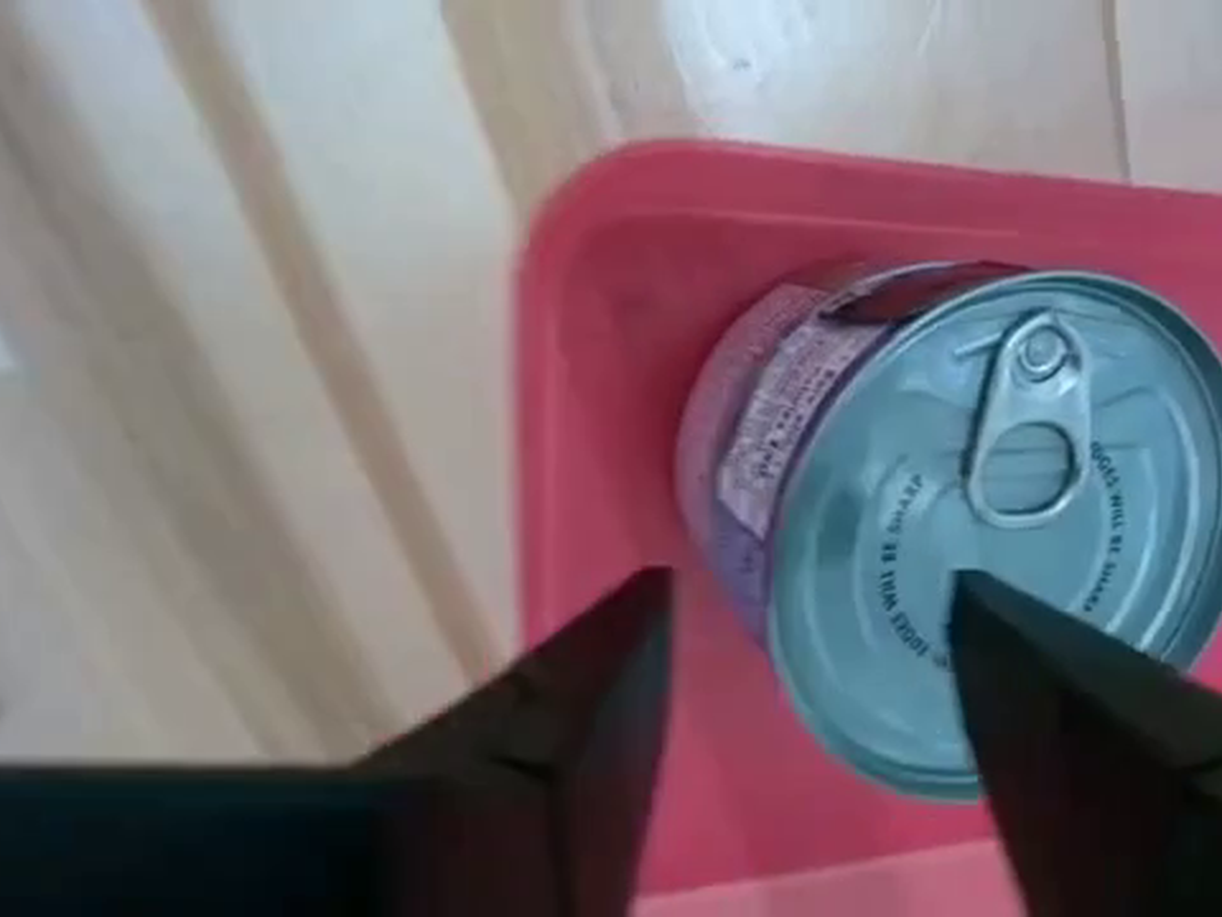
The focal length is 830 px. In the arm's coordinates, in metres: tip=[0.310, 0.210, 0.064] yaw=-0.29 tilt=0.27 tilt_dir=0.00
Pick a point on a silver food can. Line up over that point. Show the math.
Silver food can: at (989, 513)
Going straight down, the gripper lands at: (797, 582)
Offset right in the image: about 0.029 m
Offset up in the image: about 0.008 m
Image right, in the arm's axes = (cos(yaw), sin(yaw)) = (cos(-0.29), sin(-0.29)) = (0.958, -0.286)
Image up, in the arm's axes = (-sin(yaw), cos(yaw)) = (0.286, 0.958)
Move = offset right * image right + offset up * image up = 0.029 * (0.958, -0.286) + 0.008 * (0.286, 0.958) = (0.030, -0.001) m
Goal = tip + move = (0.310, 0.210) + (0.030, -0.001) = (0.340, 0.209) m
Distance to move = sqrt(0.030^2 + (-0.001)^2) = 0.030 m
Lined up to begin with (within 0.02 m)? 0.030 >= 0.02, so no
